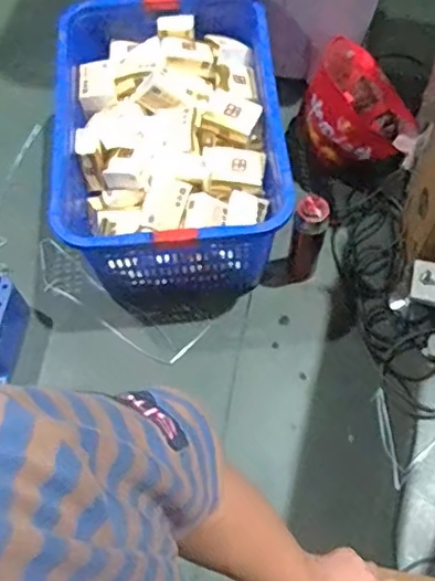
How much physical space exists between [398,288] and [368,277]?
0.251ft

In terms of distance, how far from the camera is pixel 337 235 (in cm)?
159.7

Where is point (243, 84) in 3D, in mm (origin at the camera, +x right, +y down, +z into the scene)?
(64, -504, 1501)

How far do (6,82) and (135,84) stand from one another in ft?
2.157

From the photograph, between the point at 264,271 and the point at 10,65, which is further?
the point at 10,65

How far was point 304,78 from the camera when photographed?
1.619 meters

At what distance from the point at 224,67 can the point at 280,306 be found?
60.7cm

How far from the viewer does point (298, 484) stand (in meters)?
1.361

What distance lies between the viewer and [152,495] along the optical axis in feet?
1.011

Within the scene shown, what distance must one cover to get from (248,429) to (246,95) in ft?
2.606

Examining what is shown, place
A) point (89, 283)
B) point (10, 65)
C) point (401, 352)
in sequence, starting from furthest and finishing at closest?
point (10, 65), point (89, 283), point (401, 352)

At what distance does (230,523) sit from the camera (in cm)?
43.2

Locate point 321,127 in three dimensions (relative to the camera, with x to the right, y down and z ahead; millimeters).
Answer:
(257, -402, 1515)

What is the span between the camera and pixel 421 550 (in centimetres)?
129.3

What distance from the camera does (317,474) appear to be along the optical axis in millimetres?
1369

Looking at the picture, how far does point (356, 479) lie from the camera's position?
4.440ft

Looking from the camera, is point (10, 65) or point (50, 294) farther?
point (10, 65)

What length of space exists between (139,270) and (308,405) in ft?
1.641

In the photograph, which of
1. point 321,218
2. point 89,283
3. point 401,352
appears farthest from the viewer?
point 89,283

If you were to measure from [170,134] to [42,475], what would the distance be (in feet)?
4.292

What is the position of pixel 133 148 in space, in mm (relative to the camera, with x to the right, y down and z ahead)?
(-195, -329, 1420)

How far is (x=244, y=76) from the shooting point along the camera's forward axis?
1.508 m

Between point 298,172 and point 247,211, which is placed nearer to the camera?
point 247,211
